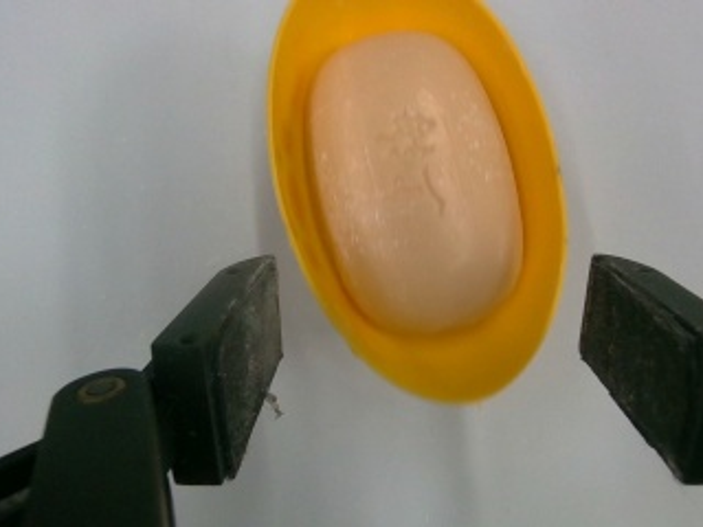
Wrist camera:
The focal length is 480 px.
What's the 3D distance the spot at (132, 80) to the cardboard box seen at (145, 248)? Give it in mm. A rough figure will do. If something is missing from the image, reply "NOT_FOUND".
NOT_FOUND
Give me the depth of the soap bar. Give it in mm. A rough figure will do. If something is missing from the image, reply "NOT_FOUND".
Relative to the camera, the soap bar sits at a depth of 147 millimeters.
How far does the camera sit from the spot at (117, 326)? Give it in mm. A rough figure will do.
The spot at (117, 326) is at a depth of 175 millimeters.
